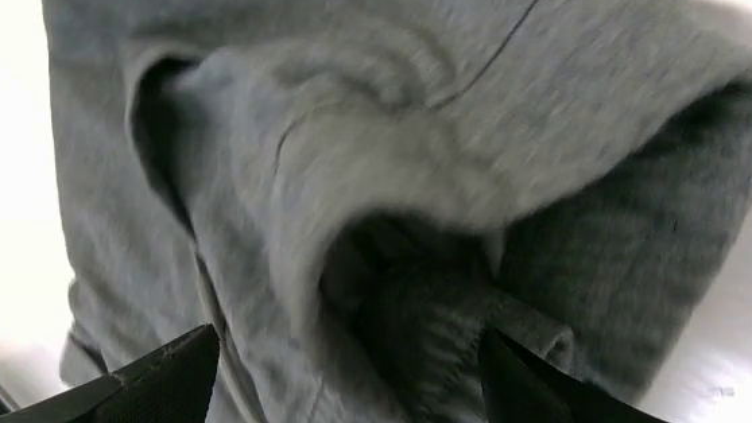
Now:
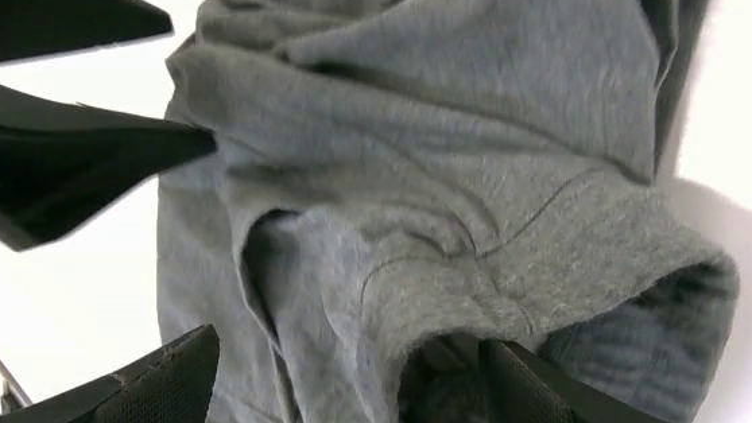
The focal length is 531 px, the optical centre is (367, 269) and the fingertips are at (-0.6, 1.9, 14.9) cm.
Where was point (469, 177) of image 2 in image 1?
[417, 6]
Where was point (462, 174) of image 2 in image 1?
[409, 3]
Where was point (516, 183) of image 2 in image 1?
[475, 5]
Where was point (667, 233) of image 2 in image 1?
[681, 46]
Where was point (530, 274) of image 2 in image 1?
[498, 130]
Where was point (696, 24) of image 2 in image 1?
out of view
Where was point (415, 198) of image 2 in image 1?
[347, 35]
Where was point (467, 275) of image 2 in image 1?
[418, 136]
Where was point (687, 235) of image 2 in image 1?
[710, 43]
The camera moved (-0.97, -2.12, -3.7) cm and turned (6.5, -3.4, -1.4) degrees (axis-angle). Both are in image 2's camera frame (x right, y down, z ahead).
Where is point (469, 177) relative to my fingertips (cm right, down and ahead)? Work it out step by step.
In image 1: (417, 6)
Lens distortion: small
With the camera's turn undone = (417, 6) rotated by (-6.5, 3.4, 1.4) degrees = (451, 77)
Parallax in y = 77 - 177 = -100 px
Pixels from centre = 77 - 269 = -192 px
Depth = (focal length × move down - pixels from centre × move ahead) / parallax = (531 × (-2.12) - (-192) × (-3.7)) / (-100) = (-1125.72 - 710.4) / (-100) = -1836.12 / (-100) = 18.4 cm
Right of the camera = (x - centre x) × depth / focal length = (469 - 367) × 18.4 / 531 = 3.5 cm
Down from the camera = (y - centre y) × depth / focal length = (177 - 269) × 18.4 / 531 = -3.2 cm
Offset = (right, down, depth) - fingertips = (3.5, -3.2, 18.4) - (-0.6, 1.9, 14.9) = (4.1, -5.1, 3.5) cm
Between the fingers? no
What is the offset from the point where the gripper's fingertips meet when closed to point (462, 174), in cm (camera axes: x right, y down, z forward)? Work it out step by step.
In image 1: (409, 3)
Lens distortion: small
With the camera's turn undone = (409, 3) rotated by (-6.5, 3.4, 1.4) degrees = (444, 75)
Parallax in y = 75 - 174 = -99 px
Pixels from centre = 75 - 269 = -194 px
Depth = (focal length × move down - pixels from centre × move ahead) / parallax = (531 × (-2.12) - (-194) × (-3.7)) / (-99) = (-1125.72 - 717.8) / (-99) = -1843.52 / (-99) = 18.6 cm
Right of the camera = (x - centre x) × depth / focal length = (462 - 367) × 18.6 / 531 = 3.3 cm
Down from the camera = (y - centre y) × depth / focal length = (174 - 269) × 18.6 / 531 = -3.3 cm
Offset = (right, down, depth) - fingertips = (3.3, -3.3, 18.6) - (-0.6, 1.9, 14.9) = (3.9, -5.2, 3.7) cm
Between the fingers? no
